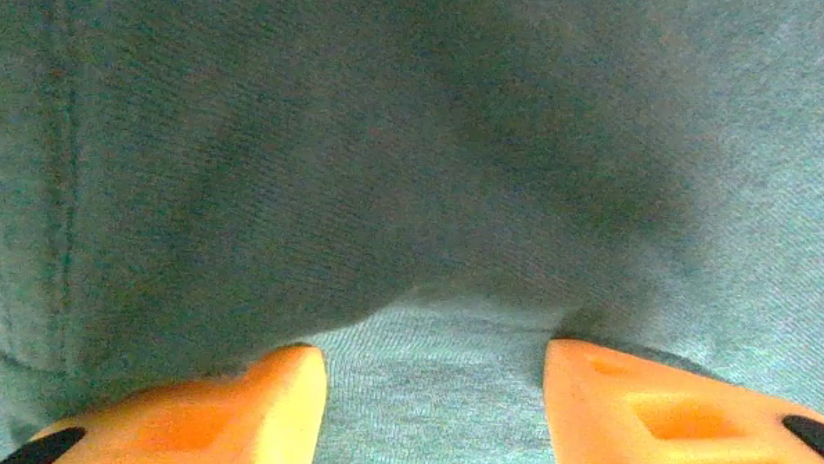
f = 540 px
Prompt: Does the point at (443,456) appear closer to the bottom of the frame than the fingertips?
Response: Yes.

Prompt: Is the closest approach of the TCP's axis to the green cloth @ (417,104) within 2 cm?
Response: no

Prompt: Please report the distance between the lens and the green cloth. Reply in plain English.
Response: Roughly 7 cm.

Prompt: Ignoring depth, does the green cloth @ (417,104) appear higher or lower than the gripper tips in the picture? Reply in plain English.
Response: The green cloth @ (417,104) is higher in the picture.

